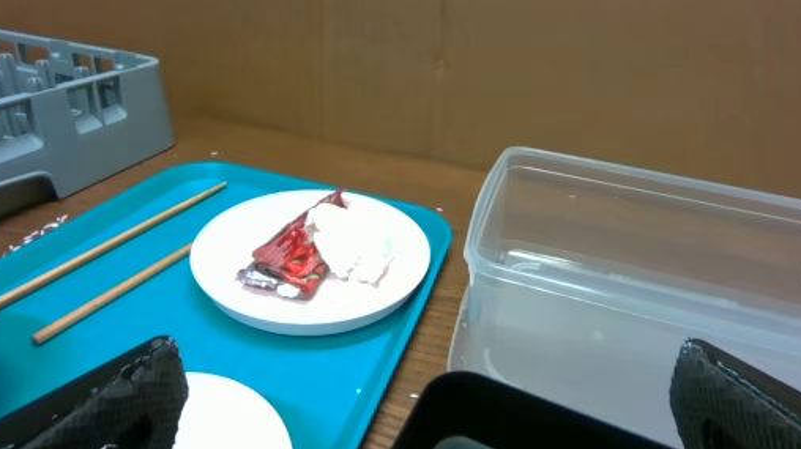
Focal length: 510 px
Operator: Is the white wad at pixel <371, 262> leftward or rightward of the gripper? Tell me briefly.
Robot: Easy: left.
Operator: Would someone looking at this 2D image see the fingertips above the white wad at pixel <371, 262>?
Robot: No.
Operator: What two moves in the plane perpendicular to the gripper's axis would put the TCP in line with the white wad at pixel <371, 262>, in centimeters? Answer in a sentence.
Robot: It's 4.6 cm left and 16.5 cm down.
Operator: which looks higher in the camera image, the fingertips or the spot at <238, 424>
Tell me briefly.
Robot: The fingertips are higher in the camera image.
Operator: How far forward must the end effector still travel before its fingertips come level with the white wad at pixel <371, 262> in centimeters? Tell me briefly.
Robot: 27.9 cm.
